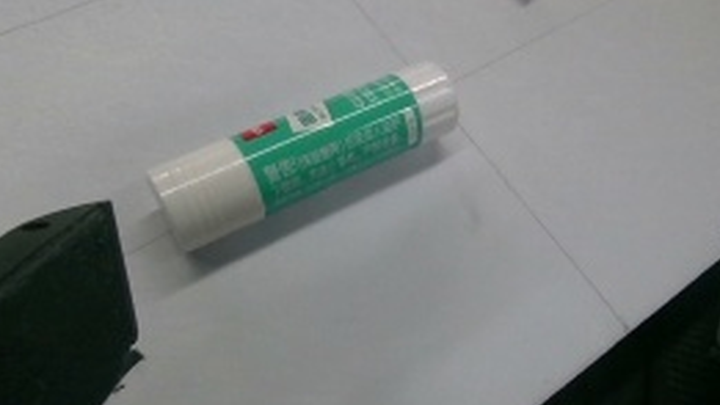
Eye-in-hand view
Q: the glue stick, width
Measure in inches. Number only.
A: 0.9
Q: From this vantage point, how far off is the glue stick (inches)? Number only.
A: 6.6
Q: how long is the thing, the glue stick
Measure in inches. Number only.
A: 3.7
